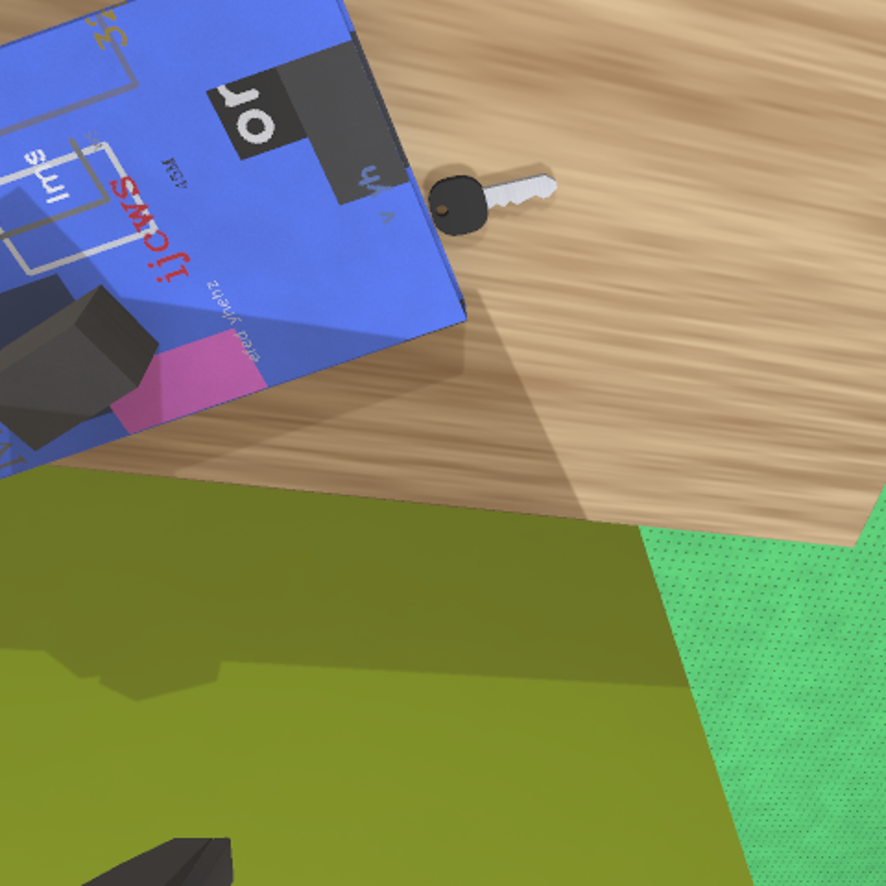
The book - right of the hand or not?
no
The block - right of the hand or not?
no
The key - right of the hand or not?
no
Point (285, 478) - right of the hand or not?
no
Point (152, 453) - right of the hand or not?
no
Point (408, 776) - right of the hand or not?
no
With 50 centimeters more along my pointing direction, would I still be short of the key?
no
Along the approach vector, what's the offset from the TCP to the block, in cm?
18.0 centimeters
